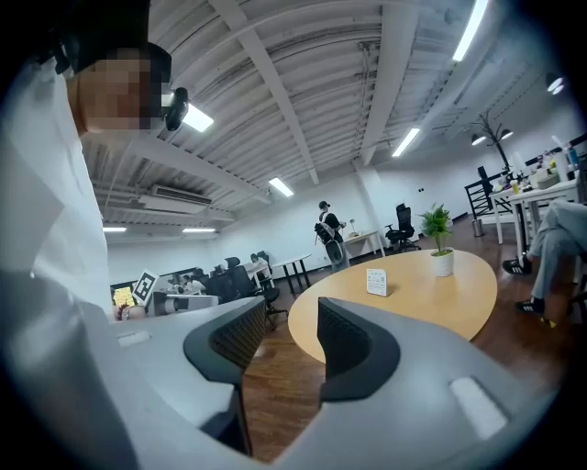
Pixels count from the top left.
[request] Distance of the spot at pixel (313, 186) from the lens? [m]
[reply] 4.61 metres
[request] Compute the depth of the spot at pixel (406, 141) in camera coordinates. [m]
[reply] 2.32 metres
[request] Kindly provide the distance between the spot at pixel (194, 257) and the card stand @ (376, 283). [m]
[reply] 6.50 metres
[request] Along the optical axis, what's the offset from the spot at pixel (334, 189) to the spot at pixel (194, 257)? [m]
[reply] 0.74 metres
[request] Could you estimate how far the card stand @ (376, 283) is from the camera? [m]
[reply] 0.56 metres
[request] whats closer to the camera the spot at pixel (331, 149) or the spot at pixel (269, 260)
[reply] the spot at pixel (331, 149)
